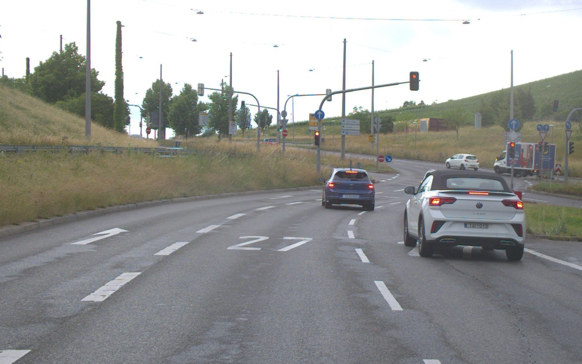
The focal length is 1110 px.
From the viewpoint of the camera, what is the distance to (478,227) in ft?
59.9

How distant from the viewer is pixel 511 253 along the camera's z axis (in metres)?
18.9

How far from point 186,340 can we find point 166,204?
86.9ft

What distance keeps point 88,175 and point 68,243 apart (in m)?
13.2

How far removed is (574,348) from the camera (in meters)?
9.79

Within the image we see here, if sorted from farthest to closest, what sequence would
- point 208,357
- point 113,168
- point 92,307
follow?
point 113,168
point 92,307
point 208,357

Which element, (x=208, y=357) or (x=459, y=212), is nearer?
(x=208, y=357)

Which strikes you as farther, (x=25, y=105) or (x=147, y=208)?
(x=25, y=105)

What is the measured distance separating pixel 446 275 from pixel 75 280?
5.53 m

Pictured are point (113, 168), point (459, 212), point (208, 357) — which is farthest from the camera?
point (113, 168)

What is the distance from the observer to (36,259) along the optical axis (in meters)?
16.8

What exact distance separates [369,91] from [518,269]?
4605 centimetres

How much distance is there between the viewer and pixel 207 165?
48.2 metres

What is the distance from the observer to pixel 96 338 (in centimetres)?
958

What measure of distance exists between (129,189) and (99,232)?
28.1 feet

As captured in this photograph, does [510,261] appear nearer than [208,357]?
No

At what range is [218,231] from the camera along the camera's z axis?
24661 millimetres

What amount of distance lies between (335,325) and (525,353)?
1973 millimetres

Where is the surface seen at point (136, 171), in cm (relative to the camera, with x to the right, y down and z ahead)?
(-522, -34, 3760)

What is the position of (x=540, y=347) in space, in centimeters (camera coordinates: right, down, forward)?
(219, 144, 978)

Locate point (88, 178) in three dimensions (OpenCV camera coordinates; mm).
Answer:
(-5829, -96, 31975)

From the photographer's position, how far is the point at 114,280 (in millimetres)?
14140

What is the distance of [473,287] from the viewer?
582 inches
